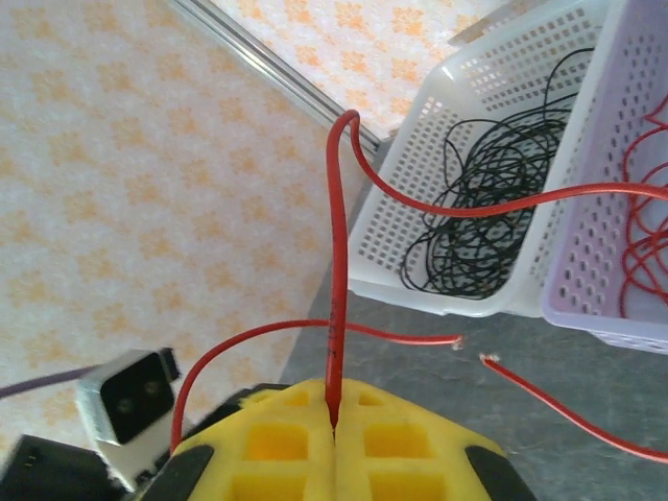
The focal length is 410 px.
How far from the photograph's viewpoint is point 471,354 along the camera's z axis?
422mm

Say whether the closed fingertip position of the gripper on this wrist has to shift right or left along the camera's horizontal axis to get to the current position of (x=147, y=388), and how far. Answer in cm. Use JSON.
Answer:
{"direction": "left", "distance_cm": 11.3}

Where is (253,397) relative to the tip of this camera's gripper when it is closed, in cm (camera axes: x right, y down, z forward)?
(-5.7, 6.5, 17.9)

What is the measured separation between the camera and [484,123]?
57.1 cm

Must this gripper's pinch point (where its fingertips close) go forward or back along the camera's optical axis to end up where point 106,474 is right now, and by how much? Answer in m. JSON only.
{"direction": "forward", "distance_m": 0.178}

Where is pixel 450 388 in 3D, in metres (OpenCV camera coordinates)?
(0.116, 0.147, 0.422)

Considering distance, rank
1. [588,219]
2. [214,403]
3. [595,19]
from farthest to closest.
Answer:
[214,403] > [595,19] > [588,219]

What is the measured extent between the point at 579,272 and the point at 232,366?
62.4cm

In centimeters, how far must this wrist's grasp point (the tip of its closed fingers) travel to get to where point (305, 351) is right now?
61.4

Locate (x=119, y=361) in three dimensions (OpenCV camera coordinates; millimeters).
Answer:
(-129, 68, 240)

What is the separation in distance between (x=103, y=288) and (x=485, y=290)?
0.579 meters

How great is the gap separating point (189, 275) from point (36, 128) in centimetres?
31.9

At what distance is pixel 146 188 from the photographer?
2.256 ft

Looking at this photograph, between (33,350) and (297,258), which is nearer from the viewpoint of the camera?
(33,350)

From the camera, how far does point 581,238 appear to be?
0.312m

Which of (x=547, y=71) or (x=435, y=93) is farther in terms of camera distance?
(x=435, y=93)

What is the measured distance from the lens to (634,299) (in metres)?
0.319

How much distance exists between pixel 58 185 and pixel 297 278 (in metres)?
0.435

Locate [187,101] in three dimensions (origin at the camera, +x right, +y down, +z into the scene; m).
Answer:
(-0.269, -0.259, 0.723)

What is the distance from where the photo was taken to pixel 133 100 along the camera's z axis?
67.9 cm

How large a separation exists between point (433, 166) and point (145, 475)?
0.473 m

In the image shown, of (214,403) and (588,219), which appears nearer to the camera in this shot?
(588,219)

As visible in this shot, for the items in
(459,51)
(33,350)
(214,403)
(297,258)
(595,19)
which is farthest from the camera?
(297,258)

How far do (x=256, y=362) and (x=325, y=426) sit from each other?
0.754 meters

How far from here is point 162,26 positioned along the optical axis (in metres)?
0.703

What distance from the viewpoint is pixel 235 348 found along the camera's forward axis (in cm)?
76.3

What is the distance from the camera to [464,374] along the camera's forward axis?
1.365ft
